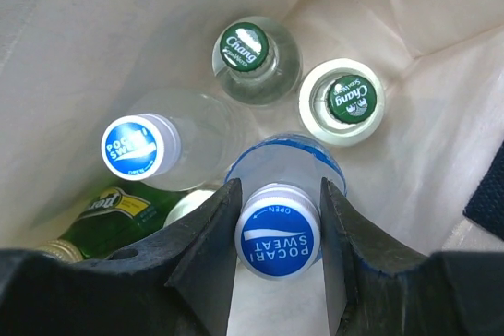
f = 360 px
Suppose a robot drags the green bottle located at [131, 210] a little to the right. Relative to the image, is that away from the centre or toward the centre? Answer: Toward the centre.
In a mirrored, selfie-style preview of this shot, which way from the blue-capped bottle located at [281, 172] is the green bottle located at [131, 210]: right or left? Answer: Right.
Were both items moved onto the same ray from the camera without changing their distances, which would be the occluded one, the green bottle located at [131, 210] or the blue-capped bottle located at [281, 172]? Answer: The green bottle.
